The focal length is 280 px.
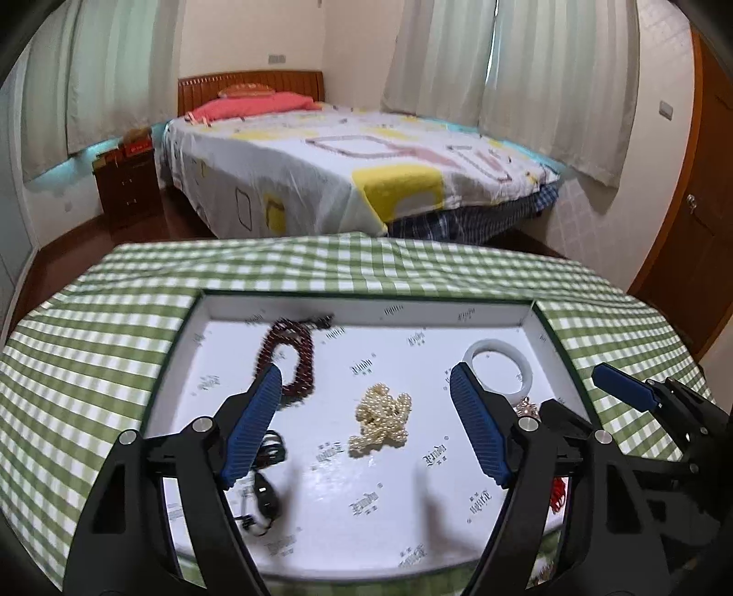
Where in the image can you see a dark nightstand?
(126, 188)

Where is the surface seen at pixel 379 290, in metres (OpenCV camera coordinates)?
(0.012, -0.005, 0.281)

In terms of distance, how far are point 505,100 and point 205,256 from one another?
1674 mm

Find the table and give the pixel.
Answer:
(92, 330)

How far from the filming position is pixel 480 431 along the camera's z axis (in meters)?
0.081

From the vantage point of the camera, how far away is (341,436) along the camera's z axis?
0.175 metres

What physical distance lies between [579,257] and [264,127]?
5.729 ft

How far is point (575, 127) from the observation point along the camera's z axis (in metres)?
0.974

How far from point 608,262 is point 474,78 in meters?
1.322

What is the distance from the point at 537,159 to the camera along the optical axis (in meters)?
1.224

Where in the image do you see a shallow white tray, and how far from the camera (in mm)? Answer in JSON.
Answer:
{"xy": [367, 317], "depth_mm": 251}

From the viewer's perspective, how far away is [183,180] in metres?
1.156

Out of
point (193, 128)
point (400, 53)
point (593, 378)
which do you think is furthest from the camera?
point (400, 53)

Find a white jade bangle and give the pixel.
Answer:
(502, 369)

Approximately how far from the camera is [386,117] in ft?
5.024

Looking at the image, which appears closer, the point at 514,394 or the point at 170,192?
the point at 514,394

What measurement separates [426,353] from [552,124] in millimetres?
1533

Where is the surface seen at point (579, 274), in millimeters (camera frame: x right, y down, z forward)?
(410, -40, 432)

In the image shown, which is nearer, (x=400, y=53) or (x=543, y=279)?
(x=543, y=279)

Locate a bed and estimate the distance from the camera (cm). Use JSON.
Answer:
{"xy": [348, 165], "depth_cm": 43.9}

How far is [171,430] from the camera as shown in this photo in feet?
0.496

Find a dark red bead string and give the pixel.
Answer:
(303,350)

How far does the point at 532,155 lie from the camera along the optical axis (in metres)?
1.224
